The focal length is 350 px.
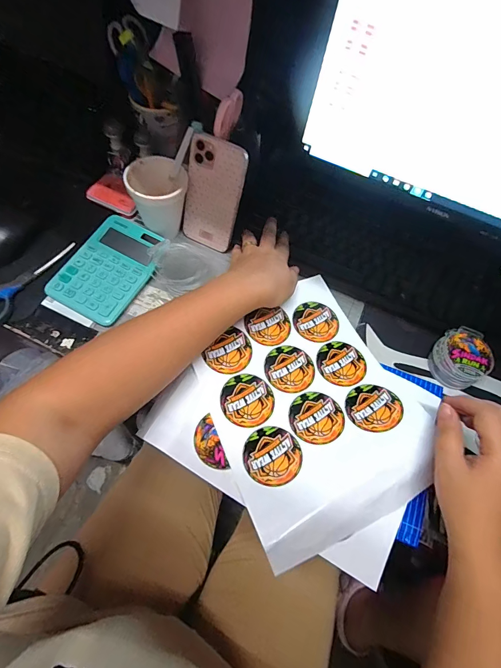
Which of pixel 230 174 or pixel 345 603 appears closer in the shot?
pixel 230 174

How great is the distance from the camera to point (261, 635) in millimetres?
447

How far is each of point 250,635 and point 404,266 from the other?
536 mm

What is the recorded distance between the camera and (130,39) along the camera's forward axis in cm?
49.1

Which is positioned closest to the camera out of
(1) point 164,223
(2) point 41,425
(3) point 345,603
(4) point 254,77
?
(2) point 41,425

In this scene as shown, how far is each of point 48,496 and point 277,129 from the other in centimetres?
48.1

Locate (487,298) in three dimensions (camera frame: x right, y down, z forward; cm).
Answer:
(34.0, -5.1, 50.5)

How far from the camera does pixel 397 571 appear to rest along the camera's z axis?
0.749 metres

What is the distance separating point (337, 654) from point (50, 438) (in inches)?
39.61

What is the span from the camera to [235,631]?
45.8 centimetres

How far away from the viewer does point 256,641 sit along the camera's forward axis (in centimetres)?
44.5

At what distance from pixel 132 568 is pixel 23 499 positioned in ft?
1.057

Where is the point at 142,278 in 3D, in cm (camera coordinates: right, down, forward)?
(-14.2, -7.3, 46.2)

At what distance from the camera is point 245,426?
14.78 inches

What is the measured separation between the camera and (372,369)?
421 millimetres

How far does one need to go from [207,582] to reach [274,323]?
0.393 meters

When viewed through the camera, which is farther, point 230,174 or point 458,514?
point 230,174

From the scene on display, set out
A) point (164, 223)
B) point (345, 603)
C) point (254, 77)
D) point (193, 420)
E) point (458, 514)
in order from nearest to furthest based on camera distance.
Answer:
1. point (458, 514)
2. point (193, 420)
3. point (254, 77)
4. point (164, 223)
5. point (345, 603)

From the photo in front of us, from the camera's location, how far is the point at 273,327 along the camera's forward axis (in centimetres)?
43.7

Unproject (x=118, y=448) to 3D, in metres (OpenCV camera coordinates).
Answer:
(-0.344, 0.296, 0.913)

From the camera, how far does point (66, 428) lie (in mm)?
279

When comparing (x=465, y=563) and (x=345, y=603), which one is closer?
(x=465, y=563)

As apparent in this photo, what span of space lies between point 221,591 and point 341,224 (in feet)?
1.807
